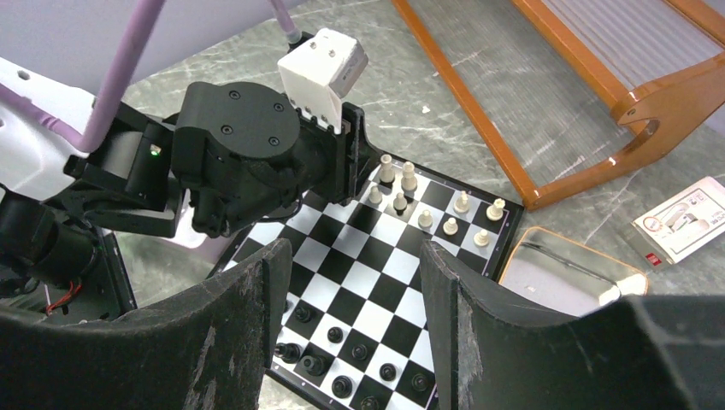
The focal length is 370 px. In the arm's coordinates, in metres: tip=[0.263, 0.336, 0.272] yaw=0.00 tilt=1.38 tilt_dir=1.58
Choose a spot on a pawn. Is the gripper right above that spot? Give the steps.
Pawn: pixel (449, 226)
Where the gripper would land: (382, 343)
Gap right in the picture ≈ 0.076 m
Gap up in the picture ≈ 0.119 m
Picture right, in the arm's axes = (cos(yaw), sin(yaw)) = (cos(0.00), sin(0.00)) = (1.000, 0.000)
Picture up, in the arm's axes = (-sin(yaw), cos(yaw)) = (0.000, 1.000)
Move = gap right * picture right + gap up * picture up = 0.076 * (1.000, 0.000) + 0.119 * (0.000, 1.000) = (0.076, 0.119) m
Target = tip + move = (0.263, 0.336) + (0.076, 0.119) = (0.339, 0.455) m
Length of the move = sqrt(0.076^2 + 0.119^2) = 0.141 m
Lined up (within 0.02 m)? 0.141 >= 0.02, so no
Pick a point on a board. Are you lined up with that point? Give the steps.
Board: pixel (356, 241)
Where the gripper would land: (382, 343)
Gap right in the picture ≈ -0.028 m
Gap up in the picture ≈ 0.108 m
Picture right, in the arm's axes = (cos(yaw), sin(yaw)) = (cos(0.00), sin(0.00)) = (1.000, 0.000)
Picture up, in the arm's axes = (-sin(yaw), cos(yaw)) = (0.000, 1.000)
Move = gap right * picture right + gap up * picture up = -0.028 * (1.000, 0.000) + 0.108 * (0.000, 1.000) = (-0.028, 0.108) m
Target = tip + move = (0.263, 0.336) + (-0.028, 0.108) = (0.235, 0.444) m
Length of the move = sqrt((-0.028)^2 + 0.108^2) = 0.112 m
Lined up (within 0.02 m)? 0.112 >= 0.02, so no
